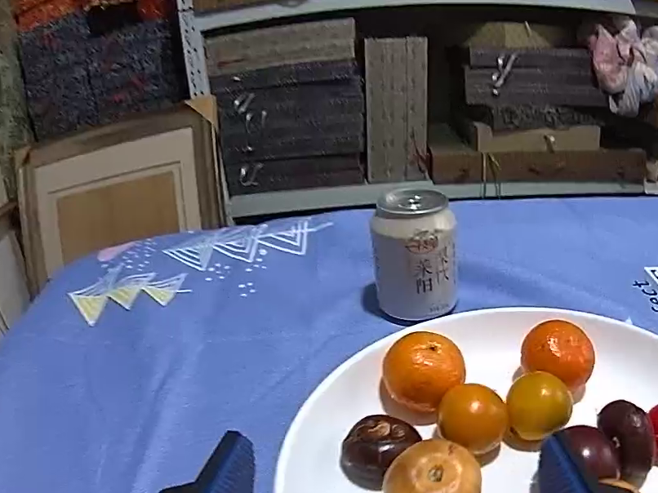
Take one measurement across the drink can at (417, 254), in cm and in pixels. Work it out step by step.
True size ~ 6.3 cm
Opposite edges: (372, 256), (456, 254)
Size in pixels = sqrt((456 - 372)**2 + (256 - 254)**2) = 84 px
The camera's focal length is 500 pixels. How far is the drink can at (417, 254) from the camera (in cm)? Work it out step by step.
Distance = focal length * true size / size in pixels = 500 * 6.3 / 84 = 37.5 cm
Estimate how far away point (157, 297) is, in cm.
44.2
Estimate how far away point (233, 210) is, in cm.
135.2
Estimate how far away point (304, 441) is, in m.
0.248
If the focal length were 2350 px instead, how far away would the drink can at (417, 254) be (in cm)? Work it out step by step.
Distance = focal length * true size / size in pixels = 2350 * 6.3 / 84 = 176.2 cm
